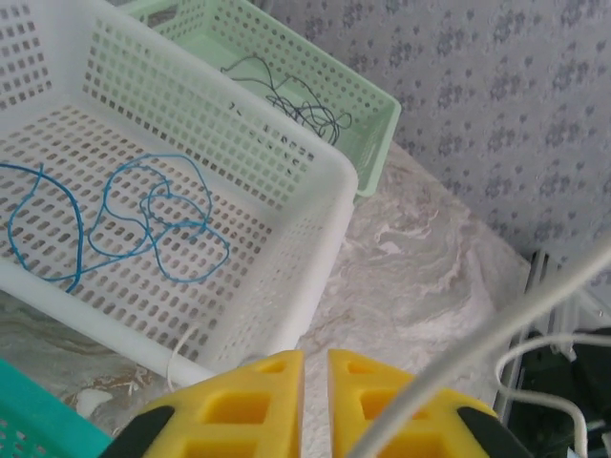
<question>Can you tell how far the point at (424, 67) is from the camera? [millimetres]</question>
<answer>approximately 649 millimeters</answer>
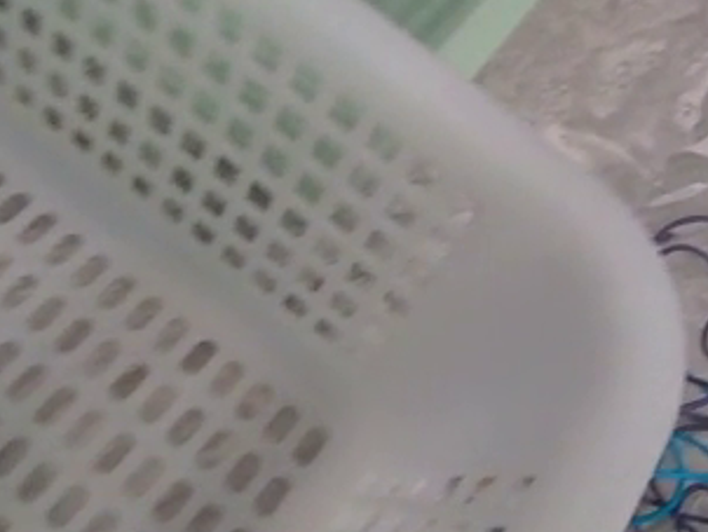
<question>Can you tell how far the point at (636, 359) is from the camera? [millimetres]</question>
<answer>approximately 163 millimeters</answer>
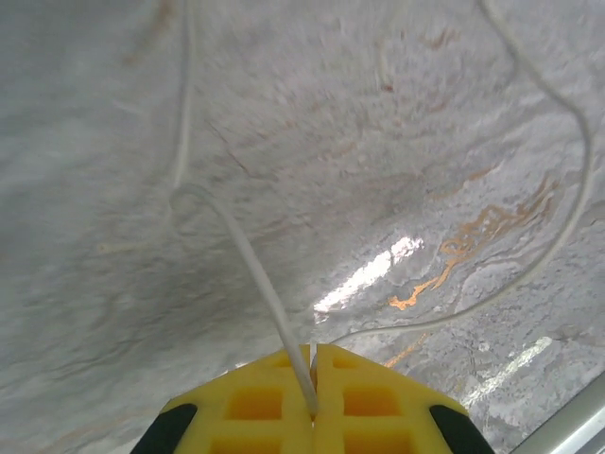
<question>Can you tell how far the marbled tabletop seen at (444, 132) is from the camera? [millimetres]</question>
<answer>approximately 125 millimeters</answer>
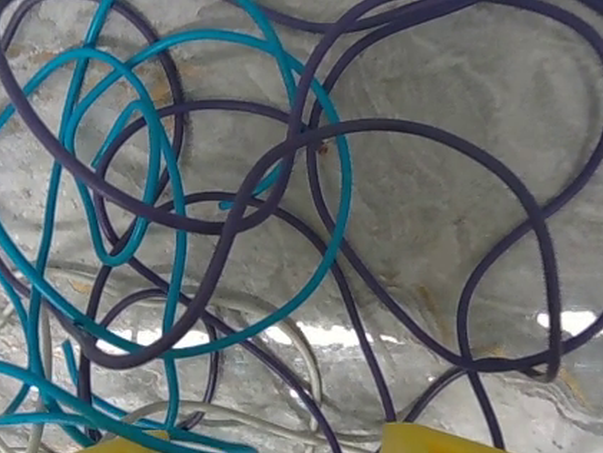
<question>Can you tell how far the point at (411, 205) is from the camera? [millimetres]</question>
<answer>approximately 110 millimeters</answer>
